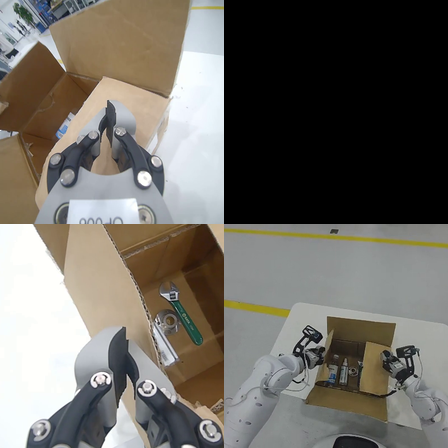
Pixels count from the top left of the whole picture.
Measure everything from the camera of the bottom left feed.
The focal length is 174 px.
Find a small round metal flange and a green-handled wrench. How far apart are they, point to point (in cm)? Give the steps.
Small round metal flange: pixel (167, 321), depth ≈ 37.5 cm
Green-handled wrench: pixel (181, 316), depth ≈ 37.1 cm
Offset across the image ≈ 3.1 cm
Depth offset = 37.5 − 37.1 = 0.4 cm
Straight-line distance = √(offset across the image² + depth offset²) = √(3.1² + 0.4²) = 3.1 cm
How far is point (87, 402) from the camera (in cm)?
7.9
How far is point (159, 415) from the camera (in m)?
0.079
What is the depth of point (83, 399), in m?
0.081
